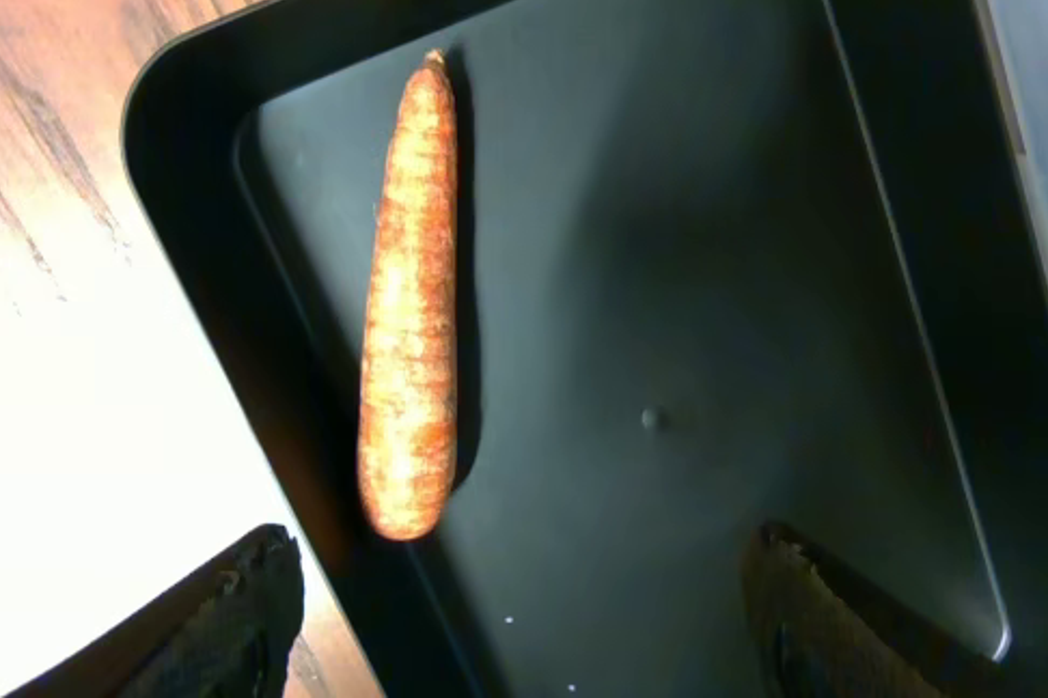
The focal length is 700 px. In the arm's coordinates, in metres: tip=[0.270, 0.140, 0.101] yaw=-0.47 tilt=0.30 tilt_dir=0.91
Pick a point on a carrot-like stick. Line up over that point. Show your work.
Carrot-like stick: at (406, 453)
Where the gripper would land: (489, 364)
Gap right in the picture ≈ -0.021 m
Gap up in the picture ≈ -0.018 m
Picture right, in the arm's axes = (cos(yaw), sin(yaw)) = (cos(-0.47), sin(-0.47)) = (0.892, -0.453)
Picture up, in the arm's axes = (-sin(yaw), cos(yaw)) = (0.453, 0.892)
Move = gap right · picture right + gap up · picture up = -0.021 · (0.892, -0.453) + (-0.018) · (0.453, 0.892) = (-0.027, -0.007) m
Target = tip + move = (0.270, 0.140) + (-0.027, -0.007) = (0.243, 0.133) m
Length of the move = √((-0.027)² + (-0.007)²) = 0.028 m
Lined up before the move (within 0.02 m)? 0.028 ≥ 0.02, so no
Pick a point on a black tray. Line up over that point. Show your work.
Black tray: at (684, 276)
Where the gripper would land: (489, 364)
Gap right in the picture ≈ 0.056 m
Gap up in the picture ≈ 0.026 m
Picture right, in the arm's axes = (cos(yaw), sin(yaw)) = (cos(-0.47), sin(-0.47)) = (0.892, -0.453)
Picture up, in the arm's axes = (-sin(yaw), cos(yaw)) = (0.453, 0.892)
Move = gap right · picture right + gap up · picture up = 0.056 · (0.892, -0.453) + 0.026 · (0.453, 0.892) = (0.062, -0.002) m
Target = tip + move = (0.270, 0.140) + (0.062, -0.002) = (0.332, 0.138) m
Length of the move = √(0.062² + (-0.002)²) = 0.062 m
Lined up before the move (within 0.02 m)? 0.062 ≥ 0.02, so no
